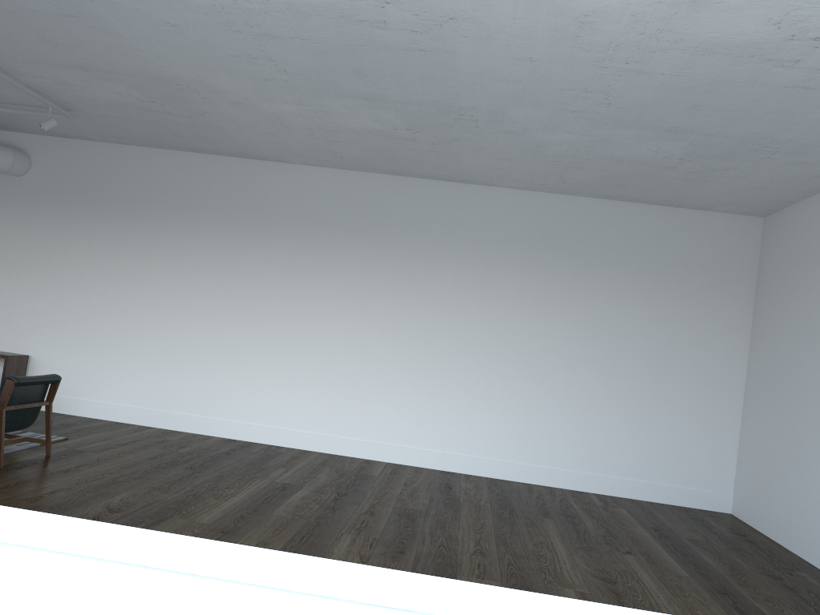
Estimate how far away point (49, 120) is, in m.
6.753
